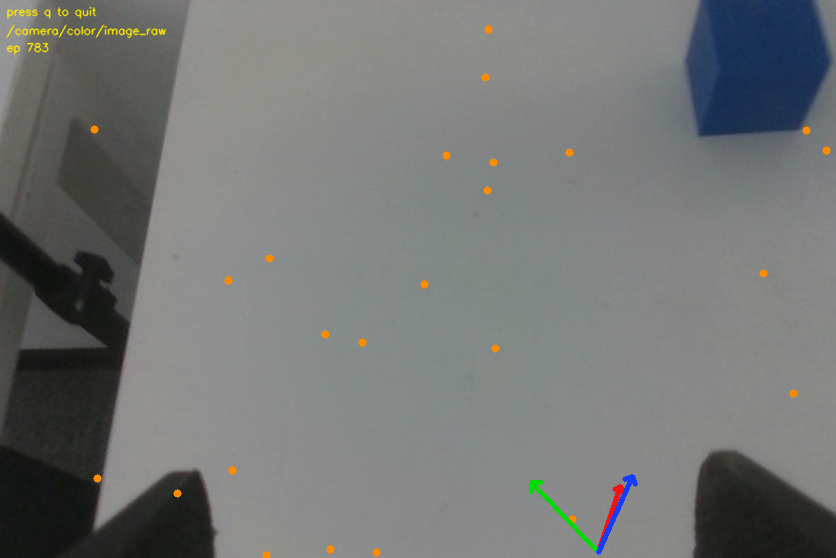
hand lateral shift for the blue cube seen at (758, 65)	14.2 centimeters right
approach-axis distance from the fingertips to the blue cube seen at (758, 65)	27.5 centimeters
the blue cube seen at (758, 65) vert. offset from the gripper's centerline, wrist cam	4.3 centimeters up
